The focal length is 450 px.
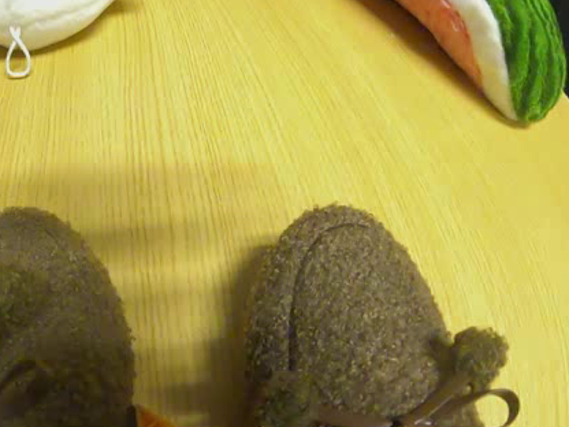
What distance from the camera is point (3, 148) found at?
224mm

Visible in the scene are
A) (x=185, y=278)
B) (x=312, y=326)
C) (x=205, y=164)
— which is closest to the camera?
(x=312, y=326)

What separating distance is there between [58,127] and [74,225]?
0.266ft

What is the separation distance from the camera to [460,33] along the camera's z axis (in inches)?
12.61

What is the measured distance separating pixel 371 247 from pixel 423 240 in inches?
3.47

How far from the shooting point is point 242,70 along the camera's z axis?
30.1 centimetres

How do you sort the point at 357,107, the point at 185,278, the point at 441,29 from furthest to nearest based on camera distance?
the point at 441,29, the point at 357,107, the point at 185,278

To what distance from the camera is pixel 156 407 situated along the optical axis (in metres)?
0.166

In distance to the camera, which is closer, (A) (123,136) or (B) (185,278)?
(B) (185,278)

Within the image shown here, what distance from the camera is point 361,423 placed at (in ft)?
0.415

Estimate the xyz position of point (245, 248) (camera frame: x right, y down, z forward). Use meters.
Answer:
(-0.019, 0.019, 0.219)

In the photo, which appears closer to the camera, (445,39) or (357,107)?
(357,107)

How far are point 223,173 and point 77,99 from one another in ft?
0.374

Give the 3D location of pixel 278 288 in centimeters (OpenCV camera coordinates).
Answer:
(-0.1, 3.0, 16.0)

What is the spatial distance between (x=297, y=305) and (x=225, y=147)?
135mm

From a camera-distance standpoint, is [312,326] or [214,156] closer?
[312,326]

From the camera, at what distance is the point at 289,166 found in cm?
25.6

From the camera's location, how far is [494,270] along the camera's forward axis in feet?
0.817

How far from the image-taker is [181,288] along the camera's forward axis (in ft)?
0.658

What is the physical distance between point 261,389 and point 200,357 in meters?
0.052

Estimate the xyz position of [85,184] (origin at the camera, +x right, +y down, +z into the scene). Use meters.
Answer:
(-0.105, -0.019, 0.222)

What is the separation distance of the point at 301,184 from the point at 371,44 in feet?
0.639

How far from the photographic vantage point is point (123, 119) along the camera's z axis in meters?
0.254
